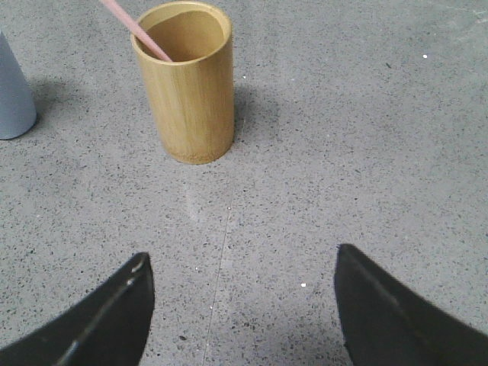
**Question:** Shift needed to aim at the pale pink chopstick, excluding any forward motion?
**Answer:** Translate 9.1 centimeters to the left and 8.0 centimeters up.

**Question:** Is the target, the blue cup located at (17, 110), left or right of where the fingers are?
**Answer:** Pretty sure it's left.

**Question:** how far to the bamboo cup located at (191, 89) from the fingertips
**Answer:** I estimate 21.2 centimeters.

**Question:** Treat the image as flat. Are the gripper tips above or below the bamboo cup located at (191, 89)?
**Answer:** In the image, the gripper tips are below the bamboo cup located at (191, 89).

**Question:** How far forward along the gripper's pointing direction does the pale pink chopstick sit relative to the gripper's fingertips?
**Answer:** Around 20.5 centimeters to go.

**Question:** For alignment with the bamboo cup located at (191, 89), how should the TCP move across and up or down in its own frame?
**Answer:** The sideways and vertical offset from the gripper's axis to the bamboo cup located at (191, 89) is 4.5 centimeters to the left and 2.9 centimeters up.

